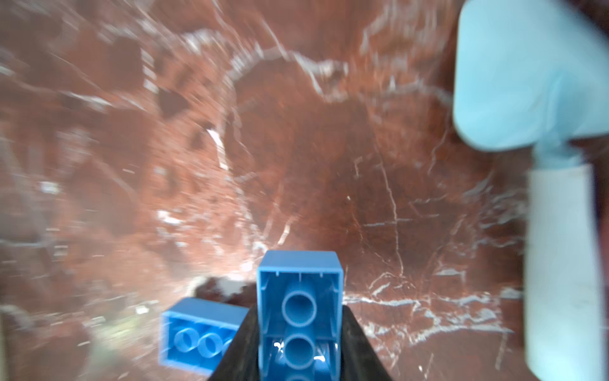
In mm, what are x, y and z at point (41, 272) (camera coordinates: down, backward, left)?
(64, -183, 218)

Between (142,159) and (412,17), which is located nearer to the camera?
(412,17)

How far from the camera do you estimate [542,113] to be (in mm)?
96

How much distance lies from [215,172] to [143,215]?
0.067 m

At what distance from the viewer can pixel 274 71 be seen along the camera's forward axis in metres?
0.143

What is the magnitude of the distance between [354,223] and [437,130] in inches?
2.83

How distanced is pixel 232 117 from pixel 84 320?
0.198 m

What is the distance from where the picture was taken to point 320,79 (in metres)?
0.138

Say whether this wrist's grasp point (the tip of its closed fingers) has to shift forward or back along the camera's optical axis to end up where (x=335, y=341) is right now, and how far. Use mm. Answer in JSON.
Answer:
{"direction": "back", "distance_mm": 17}

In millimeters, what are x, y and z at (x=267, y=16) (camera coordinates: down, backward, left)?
(-109, -143, 19)

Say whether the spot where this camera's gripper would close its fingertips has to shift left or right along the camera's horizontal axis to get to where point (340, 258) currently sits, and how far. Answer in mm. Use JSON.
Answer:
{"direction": "right", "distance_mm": 30}

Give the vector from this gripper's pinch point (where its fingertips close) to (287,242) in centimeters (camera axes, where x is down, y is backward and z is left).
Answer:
(-1.8, -5.1, 0.5)

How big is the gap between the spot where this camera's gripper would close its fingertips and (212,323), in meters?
0.068

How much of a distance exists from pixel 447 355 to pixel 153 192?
0.222 metres

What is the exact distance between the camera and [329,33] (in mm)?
136

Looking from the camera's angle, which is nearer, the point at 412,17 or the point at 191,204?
the point at 412,17

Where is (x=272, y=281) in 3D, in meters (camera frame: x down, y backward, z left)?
(0.032, -0.082, 0.009)

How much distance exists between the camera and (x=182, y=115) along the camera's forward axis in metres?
0.156

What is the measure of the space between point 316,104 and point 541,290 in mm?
146

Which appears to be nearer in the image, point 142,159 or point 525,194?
point 525,194

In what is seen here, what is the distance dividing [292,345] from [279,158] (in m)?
0.099

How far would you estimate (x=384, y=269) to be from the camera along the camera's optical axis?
135 mm

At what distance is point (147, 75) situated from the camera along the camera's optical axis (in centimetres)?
16.0

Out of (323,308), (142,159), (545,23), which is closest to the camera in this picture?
(323,308)

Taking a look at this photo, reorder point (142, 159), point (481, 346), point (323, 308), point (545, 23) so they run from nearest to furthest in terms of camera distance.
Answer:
point (323, 308) < point (545, 23) < point (481, 346) < point (142, 159)

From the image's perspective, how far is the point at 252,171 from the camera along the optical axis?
0.148 metres

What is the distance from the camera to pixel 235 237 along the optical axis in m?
0.151
